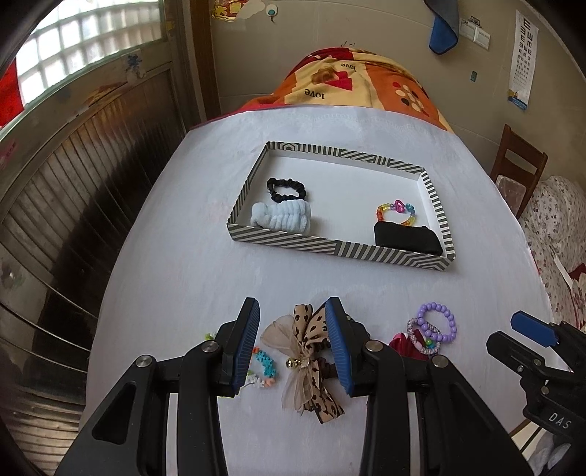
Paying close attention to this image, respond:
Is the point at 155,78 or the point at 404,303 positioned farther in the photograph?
the point at 155,78

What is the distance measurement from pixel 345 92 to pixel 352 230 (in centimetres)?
42.4

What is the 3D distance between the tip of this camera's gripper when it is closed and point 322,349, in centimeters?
12.7

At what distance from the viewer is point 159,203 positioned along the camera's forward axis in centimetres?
36.1

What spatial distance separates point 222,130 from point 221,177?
0.162m

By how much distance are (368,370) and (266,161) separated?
417 millimetres

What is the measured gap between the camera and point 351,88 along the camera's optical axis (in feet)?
1.619

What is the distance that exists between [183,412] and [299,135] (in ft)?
1.650

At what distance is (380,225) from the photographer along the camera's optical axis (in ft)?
1.019

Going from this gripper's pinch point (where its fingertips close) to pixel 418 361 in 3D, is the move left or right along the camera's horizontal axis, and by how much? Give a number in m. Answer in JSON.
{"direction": "right", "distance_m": 0.049}

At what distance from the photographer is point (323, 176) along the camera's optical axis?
406 mm

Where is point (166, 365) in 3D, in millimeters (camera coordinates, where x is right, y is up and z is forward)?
(-50, -47, 68)

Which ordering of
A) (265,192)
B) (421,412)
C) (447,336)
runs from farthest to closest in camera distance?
(265,192), (447,336), (421,412)

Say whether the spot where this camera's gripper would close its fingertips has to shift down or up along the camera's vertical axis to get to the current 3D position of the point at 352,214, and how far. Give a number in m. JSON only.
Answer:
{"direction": "up", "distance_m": 0.085}

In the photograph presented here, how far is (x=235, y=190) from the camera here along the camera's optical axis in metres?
0.381

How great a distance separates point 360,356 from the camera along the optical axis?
0.074 meters

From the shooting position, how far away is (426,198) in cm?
37.1

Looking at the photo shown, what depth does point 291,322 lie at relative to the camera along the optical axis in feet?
0.764

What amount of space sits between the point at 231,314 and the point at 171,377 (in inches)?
7.76

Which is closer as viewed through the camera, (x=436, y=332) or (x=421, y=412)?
(x=421, y=412)

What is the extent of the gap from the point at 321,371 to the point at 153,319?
0.217m

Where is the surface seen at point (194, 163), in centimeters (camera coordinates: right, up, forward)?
(-21.1, 17.5, 42.8)

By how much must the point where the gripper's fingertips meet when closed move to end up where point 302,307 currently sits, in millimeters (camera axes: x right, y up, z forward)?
(10, -31, 102)

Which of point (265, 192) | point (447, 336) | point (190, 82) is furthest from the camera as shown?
point (190, 82)

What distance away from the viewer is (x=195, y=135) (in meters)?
0.483

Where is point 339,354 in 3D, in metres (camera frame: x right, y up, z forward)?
(0.019, -0.044, 0.083)

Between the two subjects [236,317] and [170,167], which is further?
[170,167]
